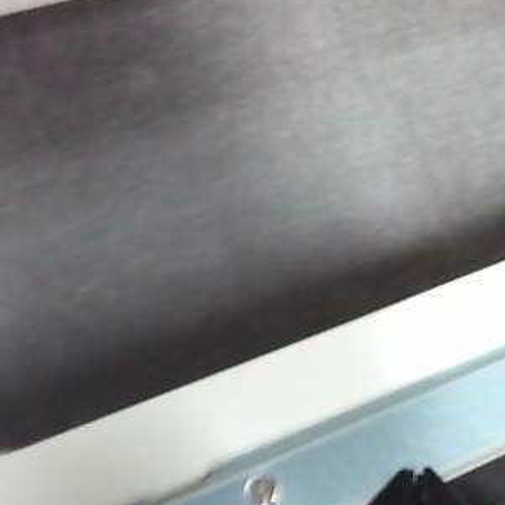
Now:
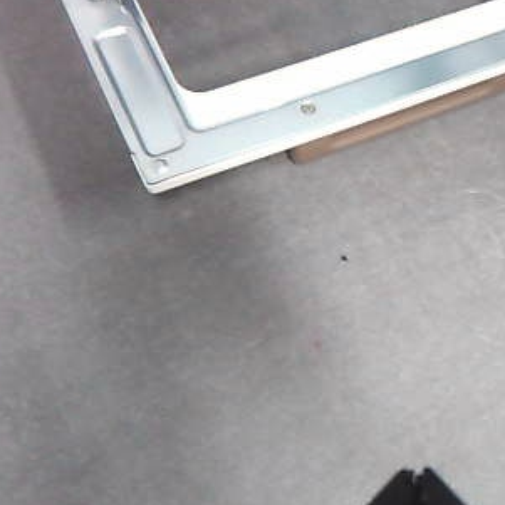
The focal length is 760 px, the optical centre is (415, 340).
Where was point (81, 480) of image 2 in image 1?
out of view
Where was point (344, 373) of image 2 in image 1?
out of view
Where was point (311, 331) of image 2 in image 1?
out of view
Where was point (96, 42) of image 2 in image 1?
out of view
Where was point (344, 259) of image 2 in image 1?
out of view
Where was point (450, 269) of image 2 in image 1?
out of view
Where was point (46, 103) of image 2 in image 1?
out of view
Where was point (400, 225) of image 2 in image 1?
out of view
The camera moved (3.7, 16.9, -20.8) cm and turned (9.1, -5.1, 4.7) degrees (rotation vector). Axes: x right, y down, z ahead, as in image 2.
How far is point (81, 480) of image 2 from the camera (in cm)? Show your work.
In image 1: out of view, so can't triangulate
Estimated depth ≈ 34.0 cm
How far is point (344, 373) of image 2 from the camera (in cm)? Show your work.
In image 1: out of view, so can't triangulate
Estimated depth ≈ 37.2 cm
